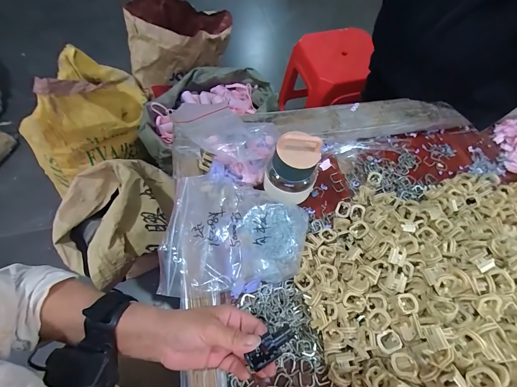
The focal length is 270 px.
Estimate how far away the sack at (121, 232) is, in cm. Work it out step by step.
Opposite edges: (151, 165), (74, 271)
Real size: about 34.5 cm
Size in pixels = sqrt((151 - 74)^2 + (271 - 165)^2) = 131 px
Depth = focal length * real size / size in pixels = 270 * 34.5 / 131 = 71.1 cm
